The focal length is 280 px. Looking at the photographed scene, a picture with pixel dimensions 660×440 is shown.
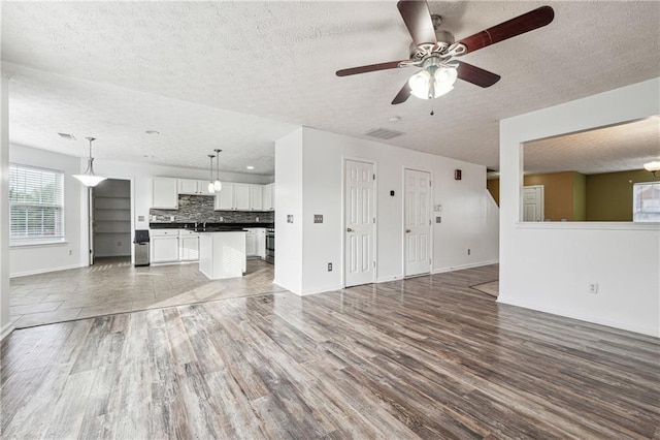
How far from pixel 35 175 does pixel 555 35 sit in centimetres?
870

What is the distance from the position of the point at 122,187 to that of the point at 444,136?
941cm

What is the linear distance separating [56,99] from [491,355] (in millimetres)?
5443

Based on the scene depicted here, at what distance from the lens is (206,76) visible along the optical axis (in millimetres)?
2795

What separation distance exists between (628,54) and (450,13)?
1.81 m

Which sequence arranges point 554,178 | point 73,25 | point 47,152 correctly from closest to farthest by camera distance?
1. point 73,25
2. point 47,152
3. point 554,178

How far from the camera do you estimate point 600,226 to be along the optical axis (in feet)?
10.5

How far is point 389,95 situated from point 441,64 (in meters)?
1.22

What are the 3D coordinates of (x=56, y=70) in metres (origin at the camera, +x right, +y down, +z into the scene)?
(-2.63, -1.43, 2.72)

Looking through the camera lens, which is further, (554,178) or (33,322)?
(554,178)

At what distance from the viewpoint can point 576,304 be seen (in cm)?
336

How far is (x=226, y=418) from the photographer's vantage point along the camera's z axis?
1.63 m

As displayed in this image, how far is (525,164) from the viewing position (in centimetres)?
739

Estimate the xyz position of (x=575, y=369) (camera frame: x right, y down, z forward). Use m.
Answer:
(1.89, 1.14, 2.18)

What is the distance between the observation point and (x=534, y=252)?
373 centimetres

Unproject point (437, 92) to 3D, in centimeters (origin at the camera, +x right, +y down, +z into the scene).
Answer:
(81, -96, 213)

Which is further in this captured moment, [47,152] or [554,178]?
[554,178]

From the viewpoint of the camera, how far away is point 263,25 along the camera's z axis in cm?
207

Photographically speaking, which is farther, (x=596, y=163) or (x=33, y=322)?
(x=596, y=163)

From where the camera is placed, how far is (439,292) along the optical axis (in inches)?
176

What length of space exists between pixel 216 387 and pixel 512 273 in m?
3.89

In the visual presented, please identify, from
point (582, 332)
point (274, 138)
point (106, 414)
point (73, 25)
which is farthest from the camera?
point (274, 138)

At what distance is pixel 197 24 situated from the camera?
6.73ft
